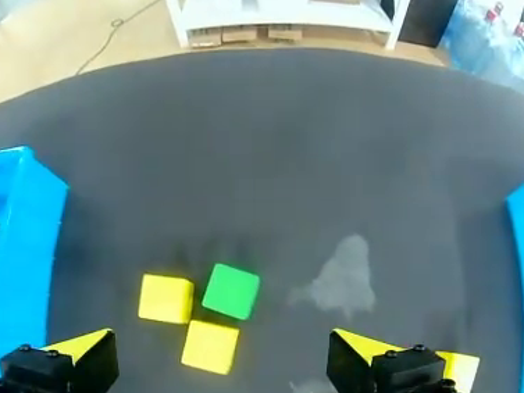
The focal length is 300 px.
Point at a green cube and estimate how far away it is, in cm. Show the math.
Location: (232, 290)
Endpoints: (207, 283), (257, 300)
Apparent span = sqrt((257 - 207)^2 + (300 - 283)^2) = 53 px
True span ≈ 3.3 cm
Distance = focal length * true span / apparent span = 300 * 3.3 / 53 = 18.7 cm
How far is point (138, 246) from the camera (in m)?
0.229
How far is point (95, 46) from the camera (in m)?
1.362
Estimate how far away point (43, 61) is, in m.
1.426
